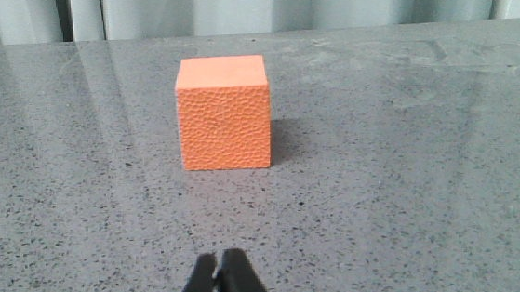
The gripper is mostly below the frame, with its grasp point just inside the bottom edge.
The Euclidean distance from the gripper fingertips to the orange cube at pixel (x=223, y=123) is 18.5 cm.
